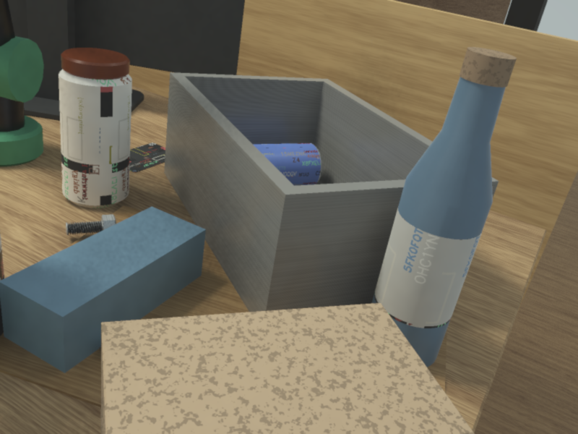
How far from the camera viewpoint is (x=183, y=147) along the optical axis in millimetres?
589

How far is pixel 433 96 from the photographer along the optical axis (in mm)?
885

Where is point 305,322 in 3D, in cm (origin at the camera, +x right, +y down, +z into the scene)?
(0.9, 5.8, 30.5)

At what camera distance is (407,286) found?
1.300 feet

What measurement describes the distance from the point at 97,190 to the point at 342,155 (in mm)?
277

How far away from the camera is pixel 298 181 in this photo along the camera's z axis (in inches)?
25.74

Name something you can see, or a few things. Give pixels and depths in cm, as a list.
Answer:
- bottle (444, 208): 36.4 cm
- block (99, 285): 38.1 cm

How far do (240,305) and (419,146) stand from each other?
0.229 m

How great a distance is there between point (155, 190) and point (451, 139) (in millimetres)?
368

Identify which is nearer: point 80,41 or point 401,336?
point 401,336

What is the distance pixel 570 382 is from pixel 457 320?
1.429 m

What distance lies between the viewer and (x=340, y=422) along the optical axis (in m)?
0.247

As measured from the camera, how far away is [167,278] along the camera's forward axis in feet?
1.456

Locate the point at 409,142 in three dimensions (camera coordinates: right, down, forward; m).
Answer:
(0.118, -0.073, 0.551)

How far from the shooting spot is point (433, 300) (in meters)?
0.395

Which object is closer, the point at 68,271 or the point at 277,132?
the point at 68,271

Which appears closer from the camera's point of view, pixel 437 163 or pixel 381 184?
pixel 437 163

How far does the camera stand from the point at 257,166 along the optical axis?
42.0 centimetres
